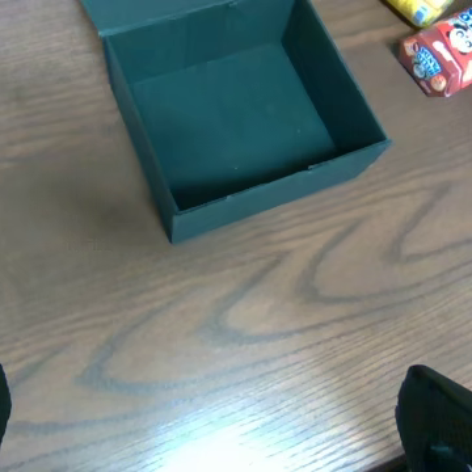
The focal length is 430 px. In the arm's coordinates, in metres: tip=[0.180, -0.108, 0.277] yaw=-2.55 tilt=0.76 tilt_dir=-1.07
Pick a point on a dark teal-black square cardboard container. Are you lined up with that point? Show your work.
Dark teal-black square cardboard container: pixel (253, 126)
Spot straight below the gripper: (170, 374)
Error right in the image: about 0.080 m
Error up in the image: about 0.247 m
Image right, in the arm's axes = (cos(yaw), sin(yaw)) = (cos(-2.55), sin(-2.55)) = (-0.830, -0.558)
Image up, in the arm's axes = (-sin(yaw), cos(yaw)) = (0.558, -0.830)
Move = error right * image right + error up * image up = 0.080 * (-0.830, -0.558) + 0.247 * (0.558, -0.830) = (0.071, -0.250) m
Target = tip + move = (0.180, -0.108) + (0.071, -0.250) = (0.251, -0.358) m
Distance to move = sqrt(0.071^2 + (-0.250)^2) = 0.260 m
Lined up (within 0.02 m)? 0.260 >= 0.02, so no
